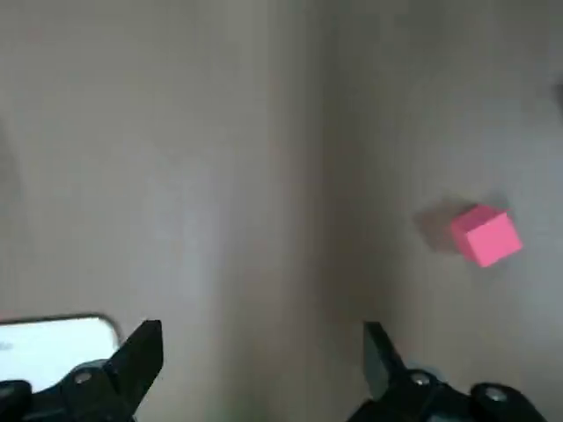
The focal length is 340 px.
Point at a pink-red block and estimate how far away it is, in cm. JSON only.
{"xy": [486, 235], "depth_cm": 46.3}
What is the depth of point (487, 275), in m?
0.545
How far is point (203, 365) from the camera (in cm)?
58.5
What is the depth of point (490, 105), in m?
0.491
